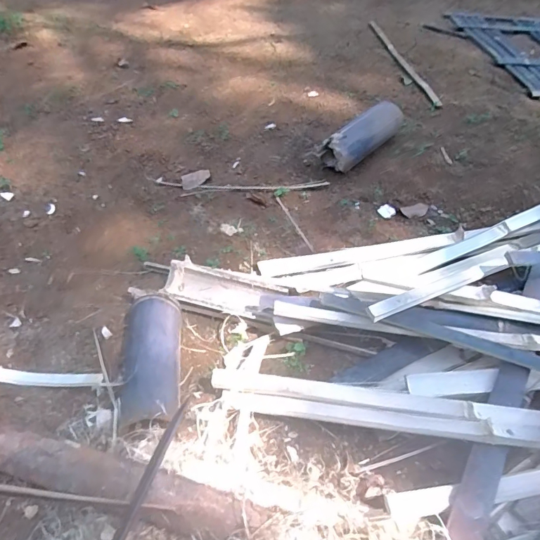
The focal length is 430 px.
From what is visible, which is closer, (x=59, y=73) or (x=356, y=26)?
(x=59, y=73)

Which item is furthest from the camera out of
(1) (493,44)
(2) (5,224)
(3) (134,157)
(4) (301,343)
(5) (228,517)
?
(1) (493,44)

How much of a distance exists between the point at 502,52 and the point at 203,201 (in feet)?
5.448

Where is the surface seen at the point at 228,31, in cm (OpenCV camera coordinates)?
(-18.1, -103.3, 186.8)

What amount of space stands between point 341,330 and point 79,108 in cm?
110.1

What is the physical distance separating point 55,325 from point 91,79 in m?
1.043

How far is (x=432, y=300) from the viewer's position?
0.801 metres

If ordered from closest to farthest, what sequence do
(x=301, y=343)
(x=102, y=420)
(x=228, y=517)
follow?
(x=228, y=517) < (x=102, y=420) < (x=301, y=343)

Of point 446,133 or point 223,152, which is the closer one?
point 223,152

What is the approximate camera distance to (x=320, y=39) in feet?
6.429

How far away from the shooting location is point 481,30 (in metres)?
2.088

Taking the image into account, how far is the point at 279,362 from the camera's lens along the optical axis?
2.625 ft

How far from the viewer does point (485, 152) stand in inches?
54.14

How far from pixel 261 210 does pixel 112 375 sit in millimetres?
552

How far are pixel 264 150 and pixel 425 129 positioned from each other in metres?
0.554

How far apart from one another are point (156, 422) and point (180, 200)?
2.001ft

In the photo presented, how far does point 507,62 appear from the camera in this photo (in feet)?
6.108

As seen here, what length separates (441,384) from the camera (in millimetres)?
727

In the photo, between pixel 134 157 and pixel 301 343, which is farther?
pixel 134 157

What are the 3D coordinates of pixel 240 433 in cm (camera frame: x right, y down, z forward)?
(-4.8, 26.3, 69.5)

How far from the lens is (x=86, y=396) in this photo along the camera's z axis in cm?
70.4

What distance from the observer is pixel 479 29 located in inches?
82.40

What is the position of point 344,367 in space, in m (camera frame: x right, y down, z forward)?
(0.138, 0.180, 0.796)
